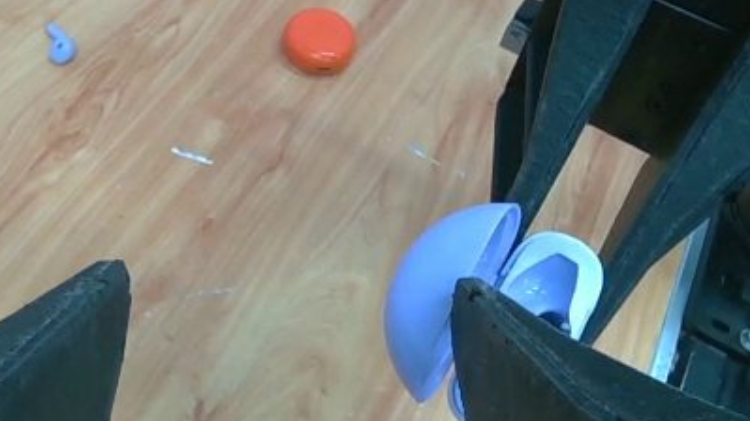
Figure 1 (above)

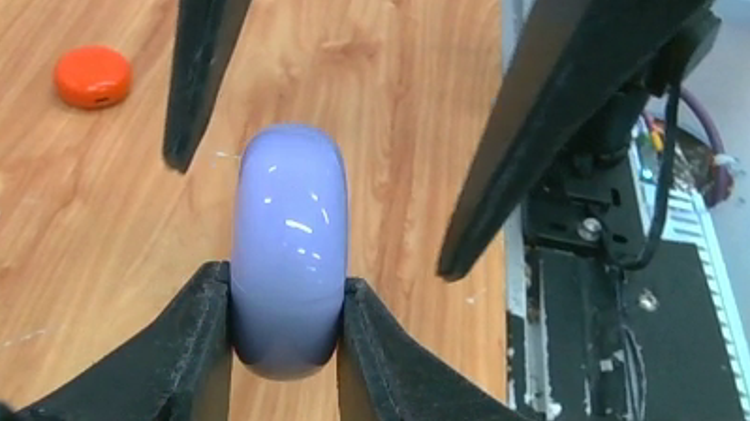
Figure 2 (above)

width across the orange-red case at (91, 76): 4.9 cm.
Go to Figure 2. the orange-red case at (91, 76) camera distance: 46.6 cm.
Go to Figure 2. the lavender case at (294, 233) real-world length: 4.7 cm.
